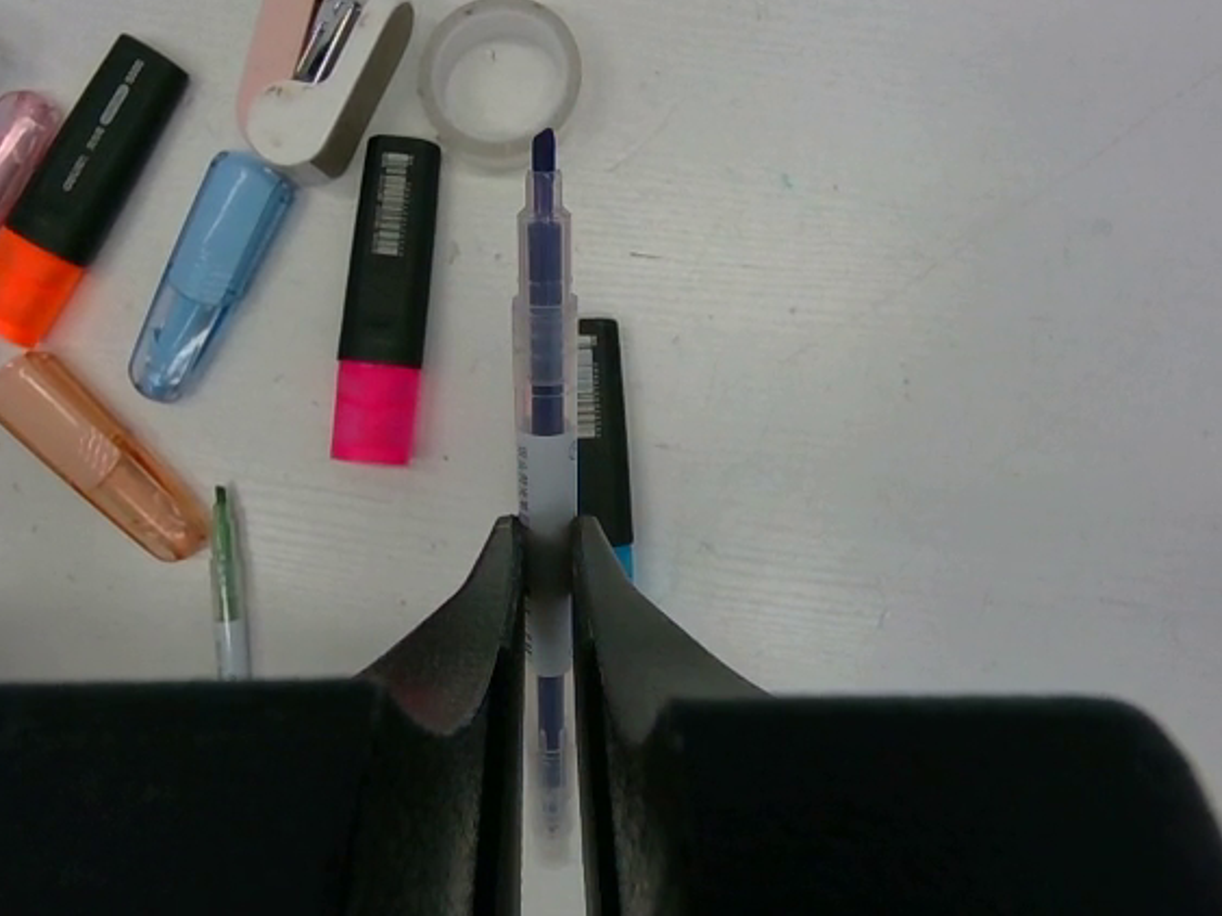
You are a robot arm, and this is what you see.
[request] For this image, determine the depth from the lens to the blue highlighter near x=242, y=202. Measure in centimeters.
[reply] 26.8 centimeters.
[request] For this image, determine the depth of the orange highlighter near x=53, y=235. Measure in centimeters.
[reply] 26.9 centimeters.
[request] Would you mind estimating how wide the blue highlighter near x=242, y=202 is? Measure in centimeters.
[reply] 2.5 centimeters.
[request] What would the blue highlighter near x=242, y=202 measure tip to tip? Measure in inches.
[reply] 3.3 inches.
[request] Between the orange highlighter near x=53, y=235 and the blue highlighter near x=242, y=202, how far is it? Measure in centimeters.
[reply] 6.2 centimeters.
